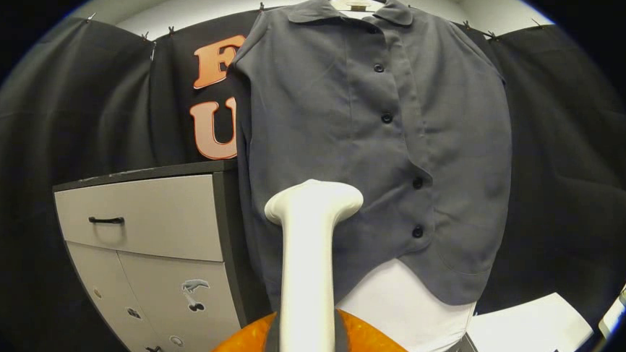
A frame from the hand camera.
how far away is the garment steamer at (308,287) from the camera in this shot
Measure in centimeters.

11 centimeters

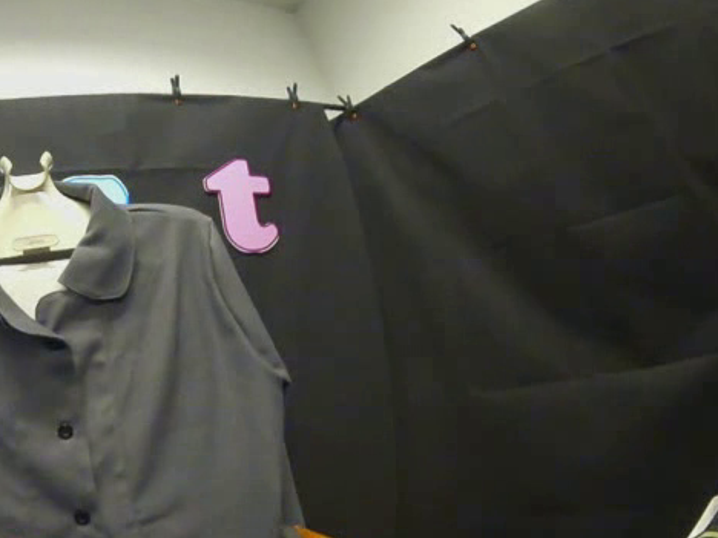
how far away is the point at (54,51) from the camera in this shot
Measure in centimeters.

134 centimeters

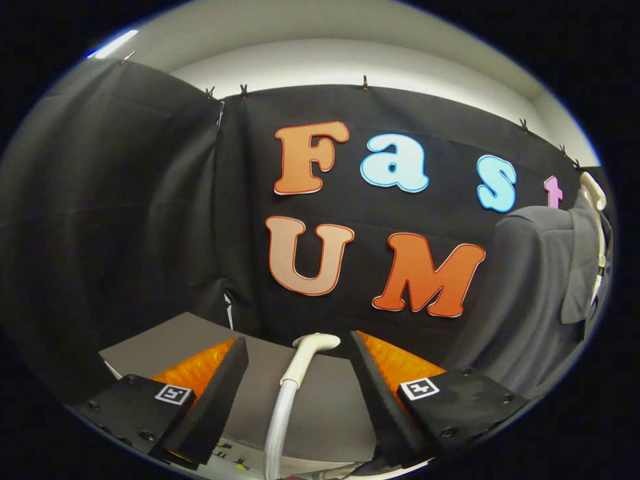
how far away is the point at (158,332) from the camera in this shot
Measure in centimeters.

37 centimeters

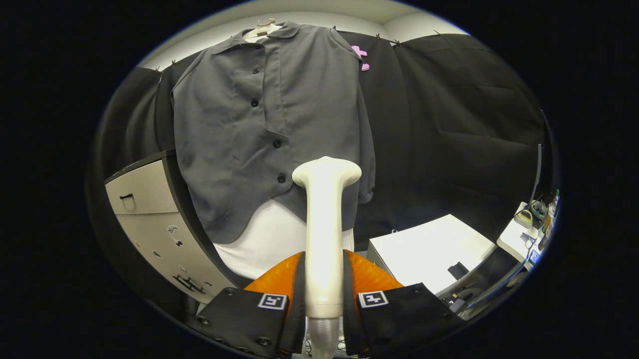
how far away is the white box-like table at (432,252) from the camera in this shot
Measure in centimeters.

47 centimeters

